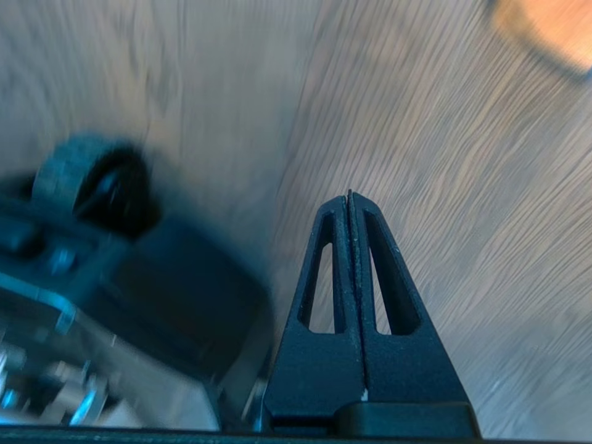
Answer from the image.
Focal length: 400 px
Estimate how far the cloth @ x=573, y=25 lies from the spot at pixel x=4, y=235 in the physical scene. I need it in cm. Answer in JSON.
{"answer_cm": 48.5}
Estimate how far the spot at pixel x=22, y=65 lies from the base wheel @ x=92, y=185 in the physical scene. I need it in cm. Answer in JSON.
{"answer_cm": 20.1}
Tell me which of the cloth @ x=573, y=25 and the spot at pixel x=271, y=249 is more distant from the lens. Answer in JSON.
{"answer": "spot at pixel x=271, y=249"}
